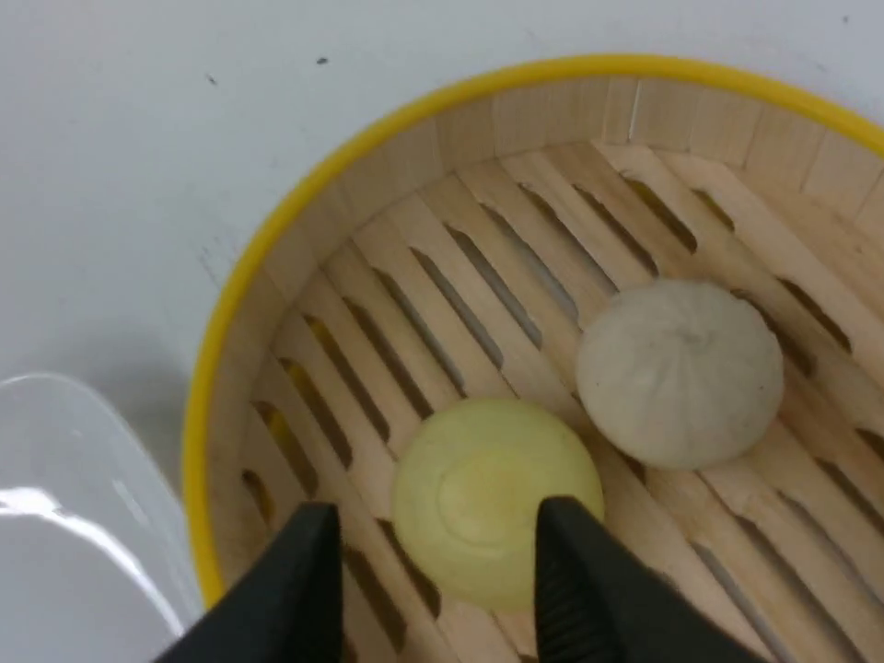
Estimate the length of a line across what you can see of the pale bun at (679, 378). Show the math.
Actual span ≈ 4.9 cm
Endpoints: (679, 279), (679, 470)
Span in the image = 470 - 279 = 191 px
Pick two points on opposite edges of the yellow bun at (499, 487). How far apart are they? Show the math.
Actual span ≈ 5.2 cm
Endpoints: (428, 579), (555, 416)
Span in the image = sqrt((555 - 428)^2 + (579 - 416)^2) = 207 px
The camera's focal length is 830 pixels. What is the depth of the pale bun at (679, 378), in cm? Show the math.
Depth = focal length * actual span / span in the image = 830 * 4.9 / 191 = 21.3 cm
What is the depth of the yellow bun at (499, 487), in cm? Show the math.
Depth = focal length * actual span / span in the image = 830 * 5.2 / 207 = 20.9 cm
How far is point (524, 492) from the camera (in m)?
0.203
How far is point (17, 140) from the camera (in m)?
0.320
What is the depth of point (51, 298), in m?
0.291
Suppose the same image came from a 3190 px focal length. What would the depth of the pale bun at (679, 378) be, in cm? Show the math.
Depth = focal length * actual span / span in the image = 3190 * 4.9 / 191 = 81.8 cm
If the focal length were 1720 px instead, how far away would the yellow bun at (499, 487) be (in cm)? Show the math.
Depth = focal length * actual span / span in the image = 1720 * 5.2 / 207 = 43.2 cm
